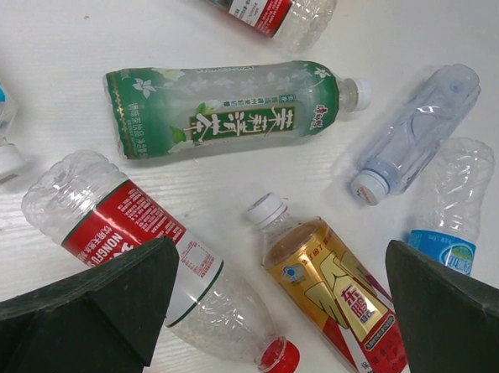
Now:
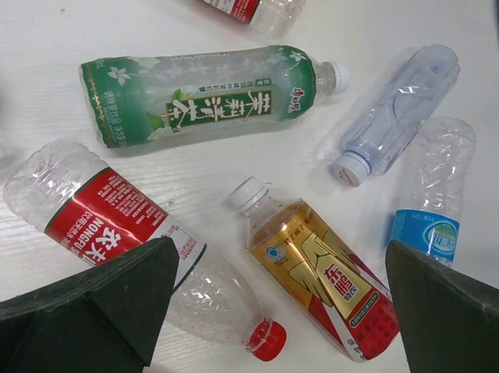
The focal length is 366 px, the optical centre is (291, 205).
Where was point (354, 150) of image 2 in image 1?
[372, 168]
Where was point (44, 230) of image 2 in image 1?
[61, 242]
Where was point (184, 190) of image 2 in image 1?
[200, 203]
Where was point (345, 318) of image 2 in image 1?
[360, 340]
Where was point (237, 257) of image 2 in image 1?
[251, 273]
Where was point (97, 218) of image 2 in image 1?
[116, 233]
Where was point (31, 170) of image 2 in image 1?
[51, 181]
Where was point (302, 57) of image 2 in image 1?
[327, 74]
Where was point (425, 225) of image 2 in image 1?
[442, 247]
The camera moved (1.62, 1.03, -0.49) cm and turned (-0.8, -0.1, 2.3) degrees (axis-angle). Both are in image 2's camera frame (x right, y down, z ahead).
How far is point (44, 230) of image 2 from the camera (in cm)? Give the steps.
In image 1: (61, 242)
Lens distortion: small
Without the rotation = (61, 242) rotated by (0.8, 0.1, -2.3) degrees = (64, 246)
Disparity in x = 64 − 44 = 20 px
Pixels from centre = 64 − 291 = -227 px
Depth = (focal length × move right − pixels from centre × move ahead) ÷ disparity = (366 × 1.62 − (-227) × (-0.49)) ÷ 20 = (592.92 − 111.23) ÷ 20 = 481.69 ÷ 20 = 24.1 cm
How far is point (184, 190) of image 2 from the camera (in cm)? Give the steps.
In image 1: (200, 203)
Lens distortion: small
Without the rotation = (200, 203) rotated by (0.8, 0.1, -2.3) degrees = (201, 202)
Disparity in x = 201 − 184 = 17 px
Pixels from centre = 201 − 291 = -90 px
Depth = (focal length × move right − pixels from centre × move ahead) ÷ disparity = (366 × 1.62 − (-90) × (-0.49)) ÷ 17 = (592.92 − 44.1) ÷ 17 = 548.82 ÷ 17 = 32.3 cm
